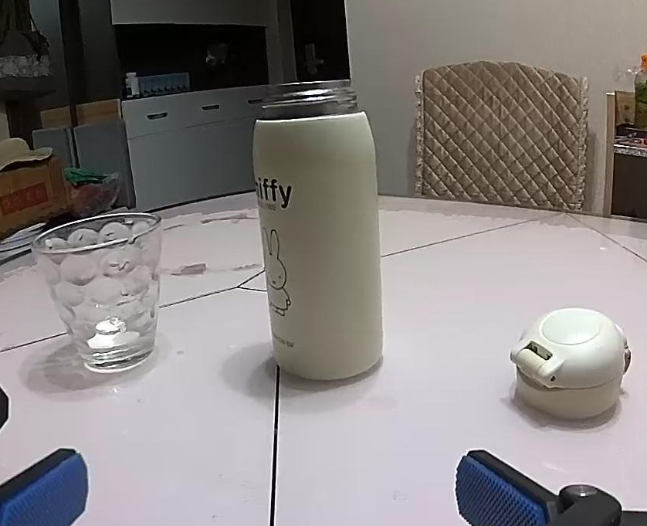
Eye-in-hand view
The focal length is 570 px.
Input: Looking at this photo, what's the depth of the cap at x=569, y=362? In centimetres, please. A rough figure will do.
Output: 27 cm from the camera.
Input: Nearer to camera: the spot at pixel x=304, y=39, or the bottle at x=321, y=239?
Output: Should be the bottle at x=321, y=239.
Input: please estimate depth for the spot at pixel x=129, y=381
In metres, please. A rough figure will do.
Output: It's about 0.34 m away.
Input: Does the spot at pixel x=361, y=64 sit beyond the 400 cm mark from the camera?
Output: no
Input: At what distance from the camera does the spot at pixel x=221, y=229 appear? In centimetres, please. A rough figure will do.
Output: I'd say 68 cm.
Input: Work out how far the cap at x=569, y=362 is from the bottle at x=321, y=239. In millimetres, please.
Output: Straight line: 141 mm.
